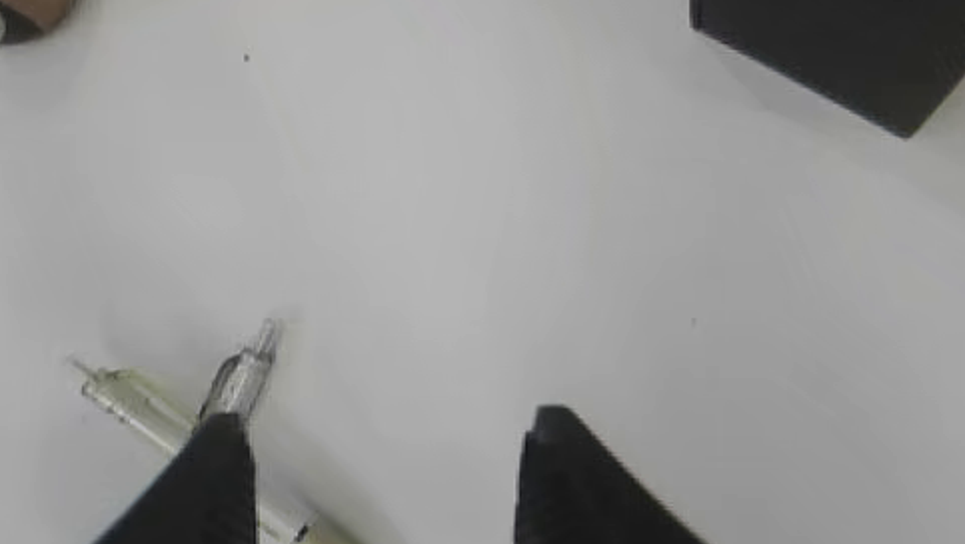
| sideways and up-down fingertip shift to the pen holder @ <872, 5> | 4.3 inches right, 1.1 inches up |
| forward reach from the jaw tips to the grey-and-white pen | 6.5 inches |
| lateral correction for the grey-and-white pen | Left |
